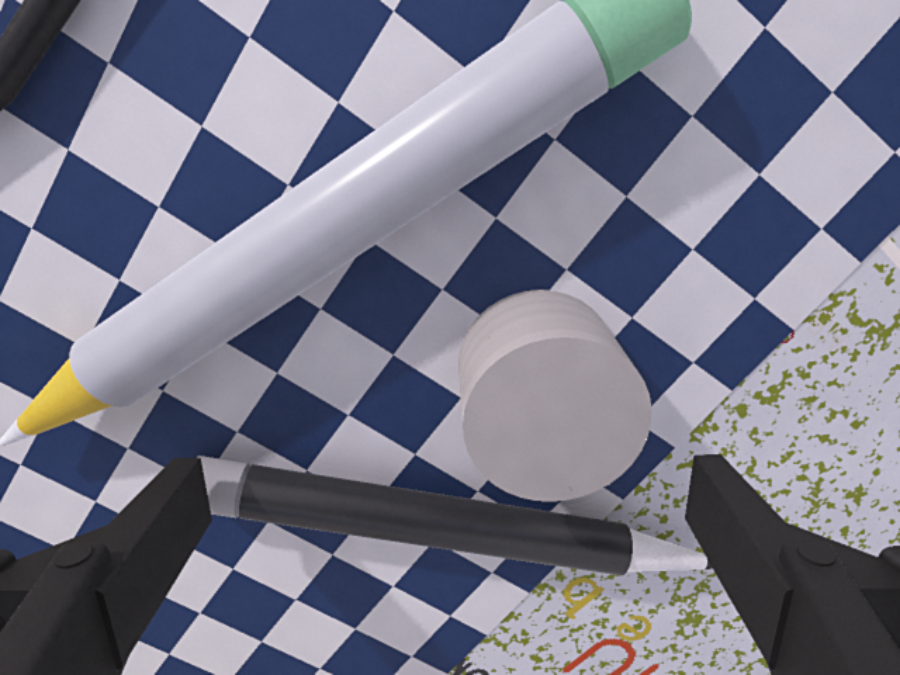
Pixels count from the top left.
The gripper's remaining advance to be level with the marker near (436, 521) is 0.6 cm.
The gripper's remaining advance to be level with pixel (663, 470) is 1.8 cm.
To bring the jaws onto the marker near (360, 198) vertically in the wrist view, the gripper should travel 5.5 cm up.
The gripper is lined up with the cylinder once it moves 1.7 cm right and 2.3 cm up.
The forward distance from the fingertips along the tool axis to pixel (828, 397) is 1.8 cm.
